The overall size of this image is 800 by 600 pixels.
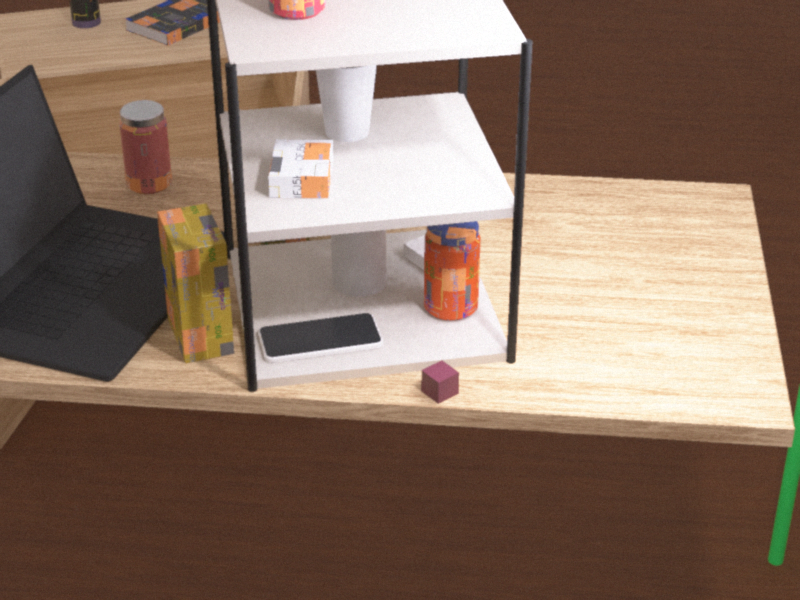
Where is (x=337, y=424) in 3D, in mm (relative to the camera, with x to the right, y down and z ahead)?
(-131, 261, 3189)

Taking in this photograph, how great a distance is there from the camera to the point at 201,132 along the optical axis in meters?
3.245

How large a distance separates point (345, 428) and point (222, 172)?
126.2 centimetres

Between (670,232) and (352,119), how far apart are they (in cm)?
52.6

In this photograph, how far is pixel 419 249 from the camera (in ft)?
6.665

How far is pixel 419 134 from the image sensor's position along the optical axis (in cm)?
190.6

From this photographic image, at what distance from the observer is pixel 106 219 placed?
2140mm

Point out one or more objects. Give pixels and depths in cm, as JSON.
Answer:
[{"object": "laptop", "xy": [67, 253], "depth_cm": 206.3}, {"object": "jar", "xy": [452, 270], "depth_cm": 188.0}]

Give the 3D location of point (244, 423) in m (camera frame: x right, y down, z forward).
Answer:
(-0.326, 0.259, 3.192)

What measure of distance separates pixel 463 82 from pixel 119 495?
4.498 ft

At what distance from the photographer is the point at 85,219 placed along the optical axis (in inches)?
84.25

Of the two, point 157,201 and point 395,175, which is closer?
point 395,175

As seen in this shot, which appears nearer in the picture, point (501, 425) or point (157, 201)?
point (501, 425)

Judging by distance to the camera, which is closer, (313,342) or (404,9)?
(404,9)

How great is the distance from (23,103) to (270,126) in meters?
0.371

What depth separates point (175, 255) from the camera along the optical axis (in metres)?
1.788

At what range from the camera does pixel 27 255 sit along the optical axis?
80.82 inches

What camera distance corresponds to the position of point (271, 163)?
5.845 ft
